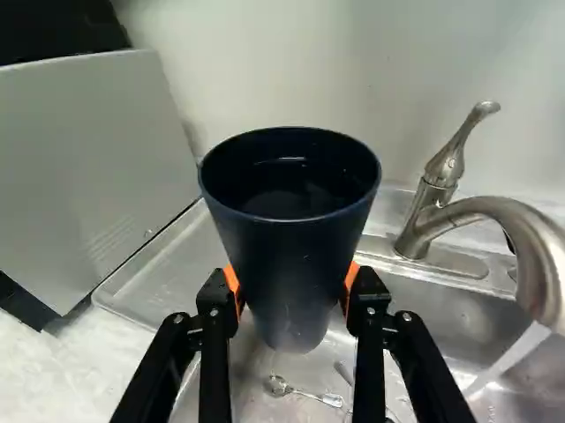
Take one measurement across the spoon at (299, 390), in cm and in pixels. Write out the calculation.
True size ≈ 15.9 cm
Endpoints: (263, 383), (343, 399)
Size in pixels = sqrt((343 - 263)^2 + (399 - 383)^2) = 82 px
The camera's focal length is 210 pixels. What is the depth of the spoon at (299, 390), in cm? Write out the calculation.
Depth = focal length * true size / size in pixels = 210 * 15.9 / 82 = 40.7 cm
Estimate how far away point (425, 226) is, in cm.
32.0
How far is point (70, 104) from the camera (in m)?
0.259
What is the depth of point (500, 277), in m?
0.361
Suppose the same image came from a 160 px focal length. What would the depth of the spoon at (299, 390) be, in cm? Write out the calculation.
Depth = focal length * true size / size in pixels = 160 * 15.9 / 82 = 31.0 cm
